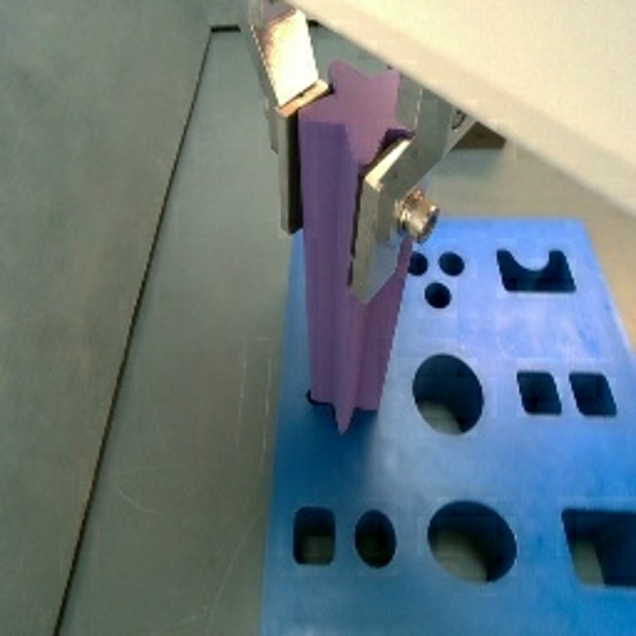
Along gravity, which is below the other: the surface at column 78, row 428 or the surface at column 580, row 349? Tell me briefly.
It's the surface at column 78, row 428.
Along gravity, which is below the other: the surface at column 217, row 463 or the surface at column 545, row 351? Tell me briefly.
It's the surface at column 217, row 463.
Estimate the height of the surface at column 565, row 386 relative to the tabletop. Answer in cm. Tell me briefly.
It's 4.8 centimeters up.
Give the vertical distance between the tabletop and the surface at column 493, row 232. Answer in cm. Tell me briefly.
Its height is 4.8 centimeters.
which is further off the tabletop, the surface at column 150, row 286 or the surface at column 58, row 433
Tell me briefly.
The surface at column 58, row 433 is higher.
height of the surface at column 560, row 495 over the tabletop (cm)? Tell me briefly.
Its height is 4.7 centimeters.
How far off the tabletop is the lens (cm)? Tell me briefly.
The camera is at 27.2 centimeters.
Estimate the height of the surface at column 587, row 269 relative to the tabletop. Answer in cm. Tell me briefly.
It's 4.7 centimeters up.
